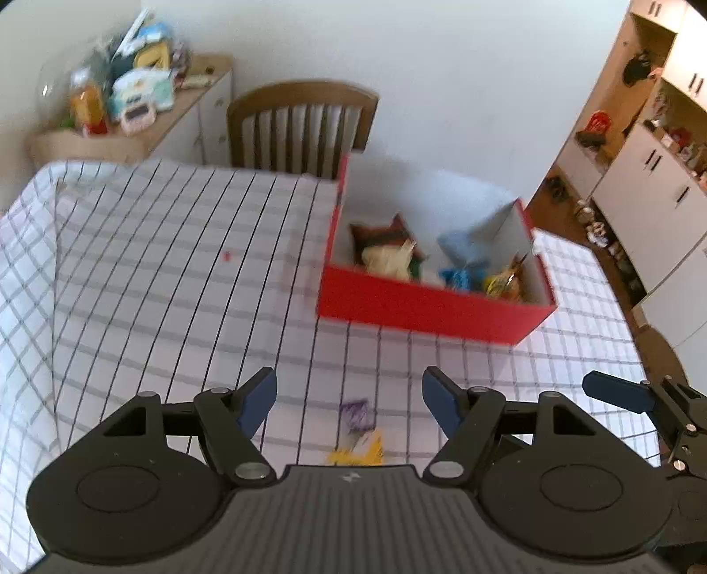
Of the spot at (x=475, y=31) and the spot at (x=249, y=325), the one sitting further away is the spot at (x=475, y=31).
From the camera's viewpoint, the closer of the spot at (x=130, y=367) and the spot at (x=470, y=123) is the spot at (x=130, y=367).
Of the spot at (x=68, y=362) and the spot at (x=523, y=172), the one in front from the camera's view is the spot at (x=68, y=362).
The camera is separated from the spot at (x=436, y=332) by 406 mm.
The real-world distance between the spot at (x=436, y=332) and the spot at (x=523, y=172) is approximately 1143 mm.
